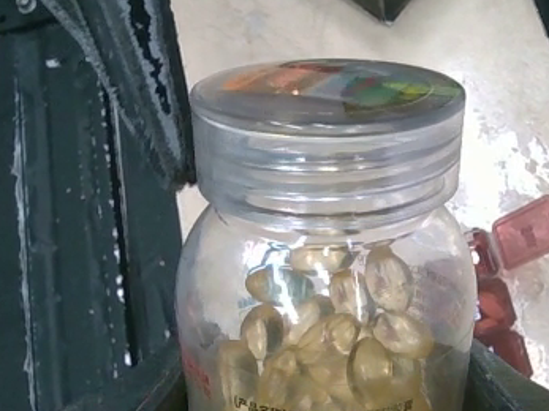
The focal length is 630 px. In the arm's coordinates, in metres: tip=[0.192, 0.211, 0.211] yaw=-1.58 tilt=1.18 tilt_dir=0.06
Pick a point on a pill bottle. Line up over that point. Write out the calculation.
Pill bottle: pixel (326, 279)
Spot straight below the gripper: (327, 335)
Error right in the picture ≈ 0.010 m
Error up in the picture ≈ -0.002 m
Picture right, in the arm's axes = (cos(yaw), sin(yaw)) = (cos(-1.58), sin(-1.58)) = (-0.009, -1.000)
Picture up, in the arm's axes = (-sin(yaw), cos(yaw)) = (1.000, -0.009)
Move = error right × picture right + error up × picture up = 0.010 × (-0.009, -1.000) + (-0.002) × (1.000, -0.009) = (-0.002, -0.010) m
New position = tip + move = (0.192, 0.211) + (-0.002, -0.010) = (0.190, 0.201) m
Length of the move = √((-0.002)² + (-0.010)²) = 0.010 m
Lined up already (within 0.02 m)? 0.010 < 0.02, so yes
